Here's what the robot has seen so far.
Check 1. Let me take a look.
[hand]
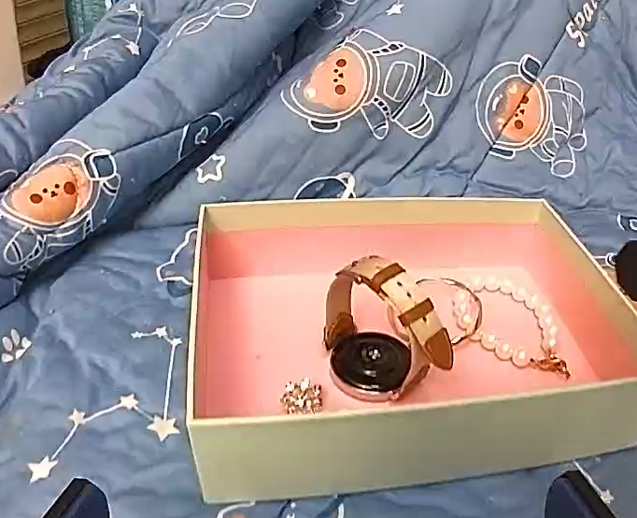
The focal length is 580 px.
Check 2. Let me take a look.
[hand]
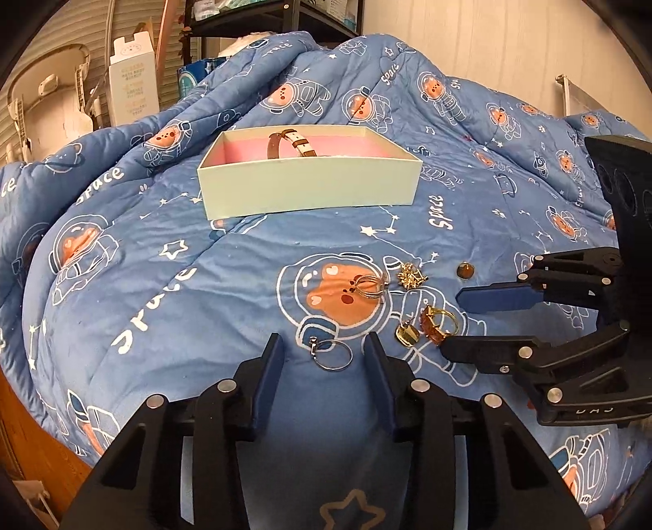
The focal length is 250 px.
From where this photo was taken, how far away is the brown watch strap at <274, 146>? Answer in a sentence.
I'd estimate 24.1 cm.
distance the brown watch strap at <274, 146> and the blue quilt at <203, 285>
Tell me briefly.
17.8 cm
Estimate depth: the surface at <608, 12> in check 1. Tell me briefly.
Close to 42.4 cm.
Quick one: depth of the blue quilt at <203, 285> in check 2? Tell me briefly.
Depth: 13.8 cm.
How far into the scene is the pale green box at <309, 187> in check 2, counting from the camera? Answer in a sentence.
The camera is 20.2 cm from the pale green box at <309, 187> in check 2.
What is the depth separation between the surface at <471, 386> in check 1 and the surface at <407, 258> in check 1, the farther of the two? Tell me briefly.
Around 7.2 cm, I think.
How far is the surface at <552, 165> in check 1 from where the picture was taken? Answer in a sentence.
Its depth is about 42.2 cm.
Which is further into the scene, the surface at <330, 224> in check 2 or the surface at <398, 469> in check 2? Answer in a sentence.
The surface at <330, 224> in check 2 is more distant.
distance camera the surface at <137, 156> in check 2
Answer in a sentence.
The surface at <137, 156> in check 2 sits about 22.2 cm away.
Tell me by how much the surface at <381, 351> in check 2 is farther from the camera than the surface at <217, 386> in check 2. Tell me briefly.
Looks like 2.5 cm.
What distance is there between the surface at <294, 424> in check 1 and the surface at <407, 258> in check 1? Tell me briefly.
17.3 cm
